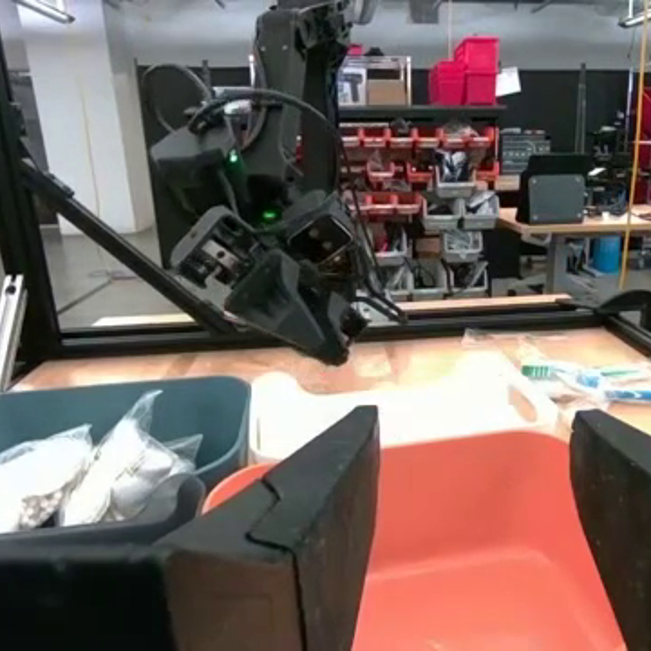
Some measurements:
lateral gap from the jaws to the orange plastic tray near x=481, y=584:
31 millimetres to the right
the orange plastic tray offset above or below gripper aim (wrist camera):
220 millimetres down
the orange plastic tray along-axis offset from the jaw tips:
187 millimetres
